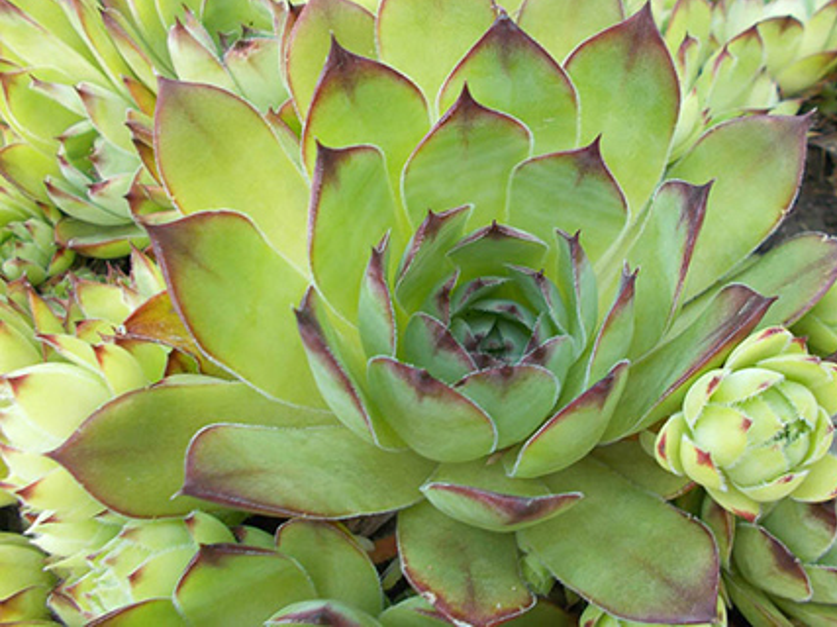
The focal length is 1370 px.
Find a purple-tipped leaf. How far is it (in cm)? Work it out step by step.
Pixel: (161, 441)
Opposite edges: (73, 475), (324, 412)
Size in pixels = √((324 − 73)² + (475 − 412)²) = 259 px
Actual size ≈ 4.1 cm
Distance = focal length × actual size ÷ size in pixels = 1370 × 4.1 ÷ 259 = 21.7 cm
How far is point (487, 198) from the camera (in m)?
0.241
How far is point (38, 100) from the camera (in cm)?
29.2
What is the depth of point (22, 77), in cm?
28.8
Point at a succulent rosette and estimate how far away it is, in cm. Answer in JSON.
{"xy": [759, 428], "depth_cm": 20.9}
